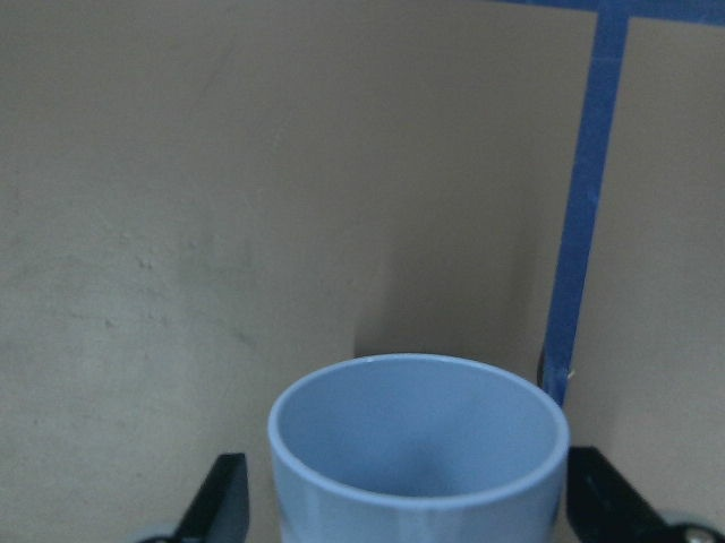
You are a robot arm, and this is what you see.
1. Tell me whether the jaws would still fall short of the cup once pushed 3.4 cm along their axis. (Y/N)
N.
